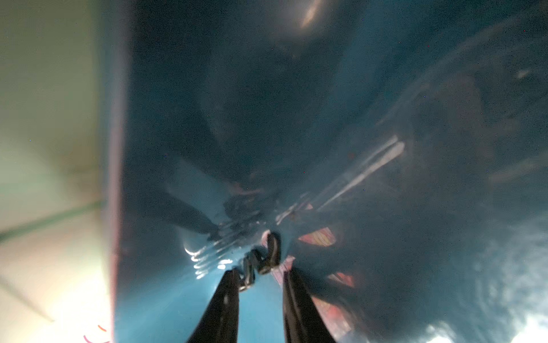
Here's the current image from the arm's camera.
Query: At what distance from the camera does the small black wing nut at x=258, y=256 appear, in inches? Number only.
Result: 4.3
